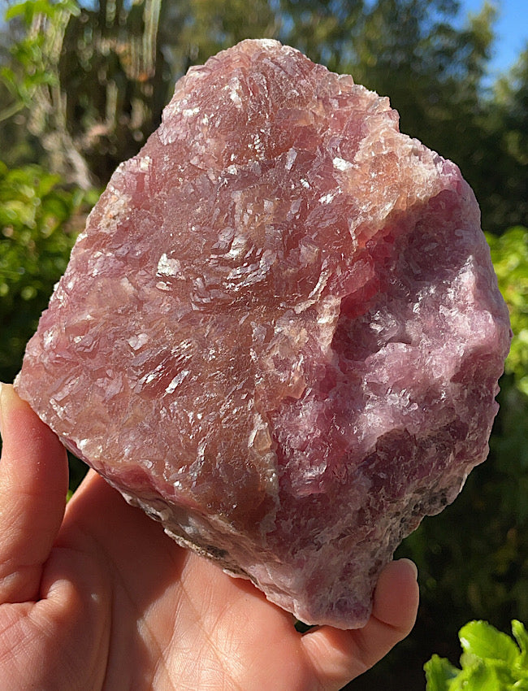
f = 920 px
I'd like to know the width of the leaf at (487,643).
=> 1.6 centimeters.
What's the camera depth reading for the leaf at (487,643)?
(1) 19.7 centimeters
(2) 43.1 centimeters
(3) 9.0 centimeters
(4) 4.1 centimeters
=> 2
